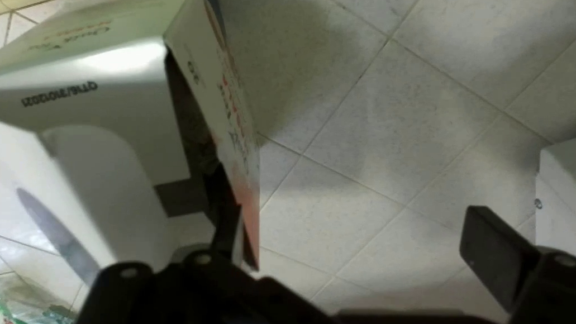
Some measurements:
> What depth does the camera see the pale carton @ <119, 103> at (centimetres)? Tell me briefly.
15.3 cm from the camera.
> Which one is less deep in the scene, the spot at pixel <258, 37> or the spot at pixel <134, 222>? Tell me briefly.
Should be the spot at pixel <134, 222>.
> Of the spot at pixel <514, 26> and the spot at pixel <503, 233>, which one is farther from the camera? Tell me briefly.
The spot at pixel <514, 26> is deeper.
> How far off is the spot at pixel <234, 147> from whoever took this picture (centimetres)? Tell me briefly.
The camera is 20.9 cm from the spot at pixel <234, 147>.
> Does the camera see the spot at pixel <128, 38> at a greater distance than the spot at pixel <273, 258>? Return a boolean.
False
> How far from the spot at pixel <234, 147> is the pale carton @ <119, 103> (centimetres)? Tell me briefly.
Best guess: 6.9 cm.
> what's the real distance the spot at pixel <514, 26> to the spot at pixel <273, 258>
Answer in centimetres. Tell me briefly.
That's roughly 27.2 cm.
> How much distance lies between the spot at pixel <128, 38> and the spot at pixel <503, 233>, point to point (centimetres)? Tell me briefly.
roughly 14.5 cm
